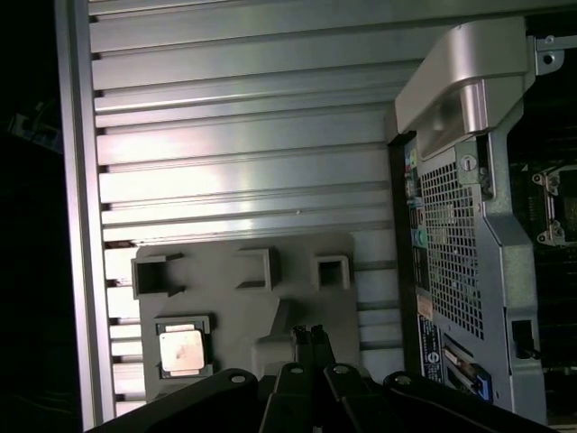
- Quick check: how far is the spot at column 214, row 274 from the cpu @ column 182, row 350? [centimetres] Number only.
= 7.8
- Quick check: how far is the grey fixture plate @ column 244, row 299 from the spot at column 522, row 379? [centimetres] Number only.
= 23.6
- Quick check: how far is the spot at column 345, row 274 from the spot at column 339, row 151? [centimetres] Number only.
= 12.3
- Quick check: how far is the spot at column 176, row 72 from the spot at column 437, row 293? [centimetres] Number only.
= 32.4
- Okay, how far behind the cpu @ column 182, row 350 does the spot at column 68, row 352 sit? [centimetres] Number only.
= 87.3
- Figure out whether the spot at column 345, row 274 or the spot at column 522, row 379 is nearer the camera.
= spot at column 522, row 379
- Which is the far one, the spot at column 437, row 293 or the spot at column 176, row 72?
= spot at column 176, row 72
